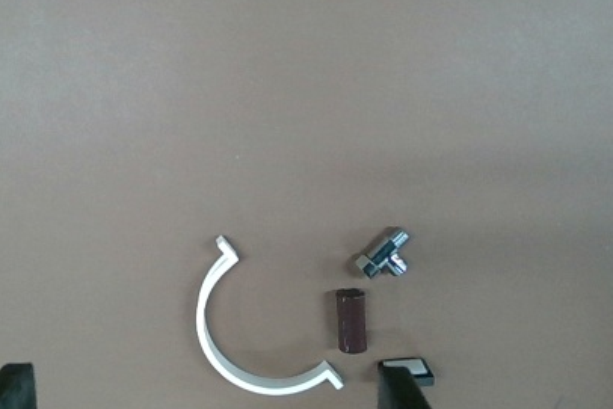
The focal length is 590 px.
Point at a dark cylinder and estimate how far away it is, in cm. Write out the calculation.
Pixel: (351, 301)
Endpoints: (349, 288), (352, 352)
Span in the image = sqrt((352 - 349)^2 + (352 - 288)^2) = 64 px
Physical span: about 6.6 cm
Distance = focal length * physical span / span in the image = 590 * 6.6 / 64 = 60.8 cm
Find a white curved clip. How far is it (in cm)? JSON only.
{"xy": [271, 387], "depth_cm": 60.9}
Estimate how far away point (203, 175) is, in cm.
59.8
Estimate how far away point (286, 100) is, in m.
0.591
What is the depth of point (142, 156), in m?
0.595
